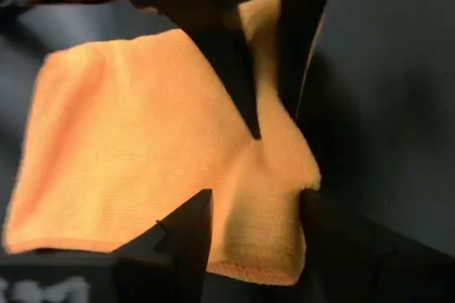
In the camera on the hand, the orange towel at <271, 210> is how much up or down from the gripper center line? Down: 8 mm.
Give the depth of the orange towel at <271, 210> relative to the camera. 115 mm.
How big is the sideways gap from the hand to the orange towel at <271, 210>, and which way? Right: 7 mm.
